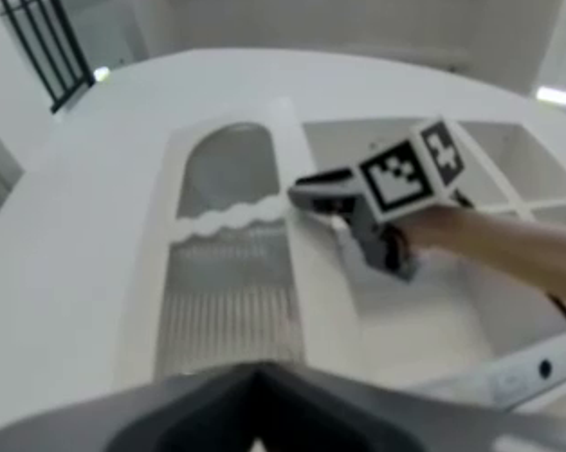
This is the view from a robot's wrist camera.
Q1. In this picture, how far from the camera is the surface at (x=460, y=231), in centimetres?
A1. 23.9 cm.

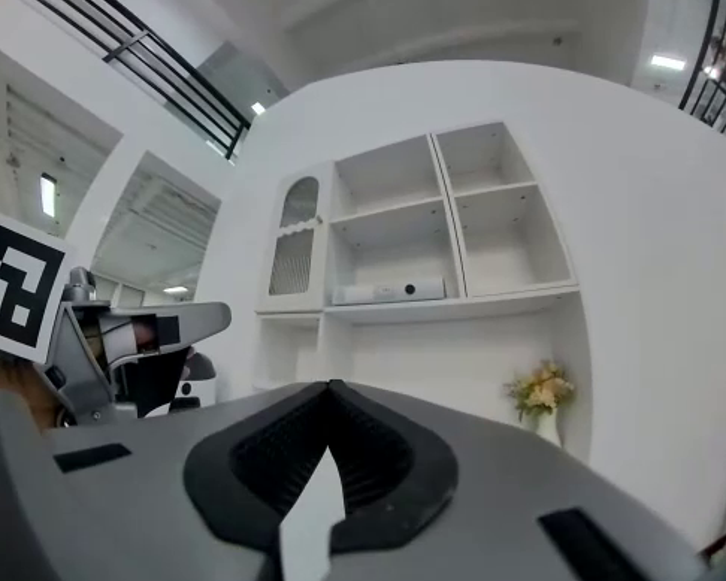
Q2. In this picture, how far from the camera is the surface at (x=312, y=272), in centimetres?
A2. 71.8 cm.

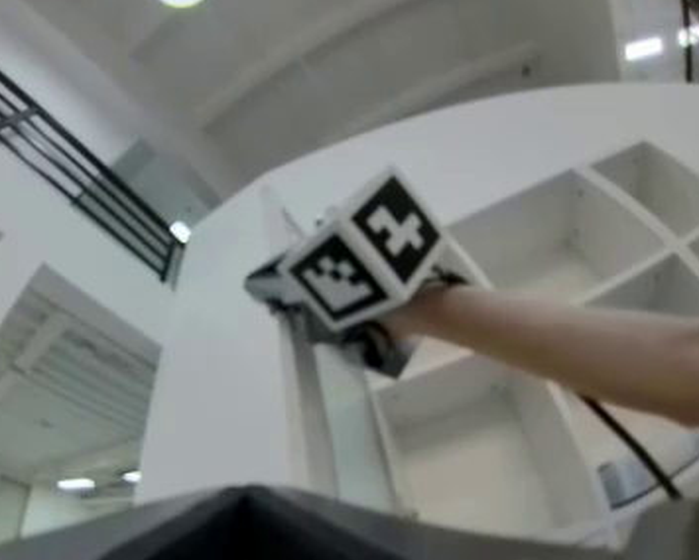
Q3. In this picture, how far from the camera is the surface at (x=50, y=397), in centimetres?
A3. 155.5 cm.

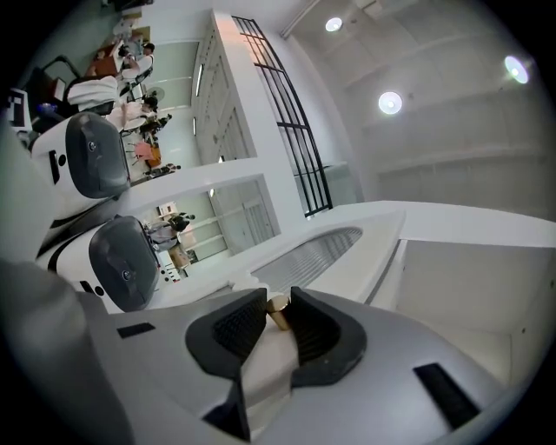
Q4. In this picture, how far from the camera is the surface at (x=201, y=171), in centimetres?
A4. 115.4 cm.

